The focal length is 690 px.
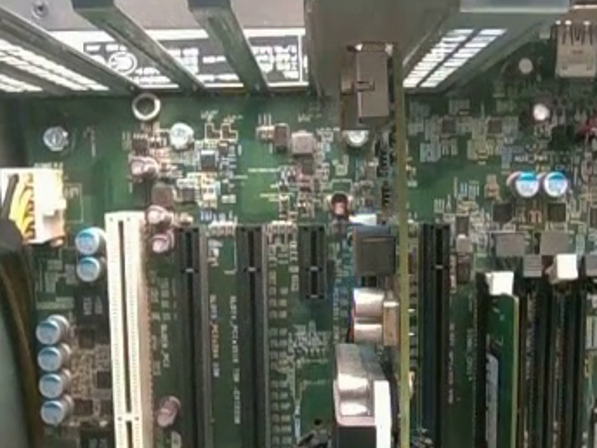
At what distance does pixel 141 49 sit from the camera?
0.162 metres

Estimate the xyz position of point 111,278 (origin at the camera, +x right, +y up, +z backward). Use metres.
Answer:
(-0.060, -0.018, -0.223)

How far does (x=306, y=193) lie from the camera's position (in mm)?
231

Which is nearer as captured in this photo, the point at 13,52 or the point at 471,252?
the point at 13,52

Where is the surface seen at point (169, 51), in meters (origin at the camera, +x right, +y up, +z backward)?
(-0.032, 0.043, -0.173)

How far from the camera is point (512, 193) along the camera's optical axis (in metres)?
0.226

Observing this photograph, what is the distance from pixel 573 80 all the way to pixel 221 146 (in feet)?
0.391

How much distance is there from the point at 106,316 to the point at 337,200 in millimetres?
87

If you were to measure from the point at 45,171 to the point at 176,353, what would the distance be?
7.3 centimetres

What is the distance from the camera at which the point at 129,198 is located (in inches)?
9.18

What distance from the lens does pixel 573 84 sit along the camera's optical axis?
0.738 feet

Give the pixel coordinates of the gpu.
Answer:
(363, 438)

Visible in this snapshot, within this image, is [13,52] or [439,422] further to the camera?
[439,422]

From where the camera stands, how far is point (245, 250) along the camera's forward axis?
0.227m

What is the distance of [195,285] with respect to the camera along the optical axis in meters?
0.229

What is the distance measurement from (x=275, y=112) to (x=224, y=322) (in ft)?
0.240

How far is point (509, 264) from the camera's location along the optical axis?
0.747 ft

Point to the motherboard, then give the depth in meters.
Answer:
(245, 160), 0.232 meters

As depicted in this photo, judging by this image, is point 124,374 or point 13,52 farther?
point 124,374
